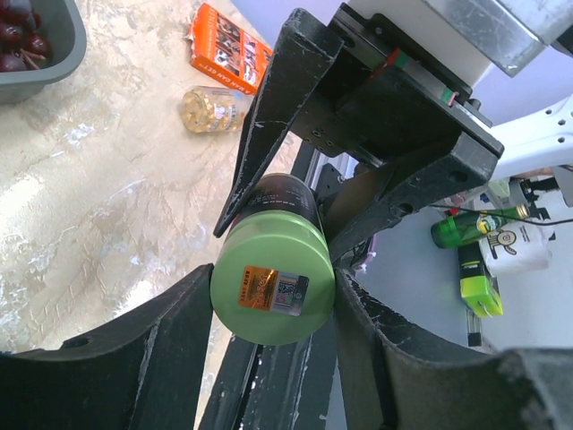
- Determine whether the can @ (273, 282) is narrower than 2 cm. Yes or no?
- No
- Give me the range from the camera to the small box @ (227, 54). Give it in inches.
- 18.3 in.
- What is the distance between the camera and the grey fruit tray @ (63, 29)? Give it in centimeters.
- Approximately 28.5 cm.
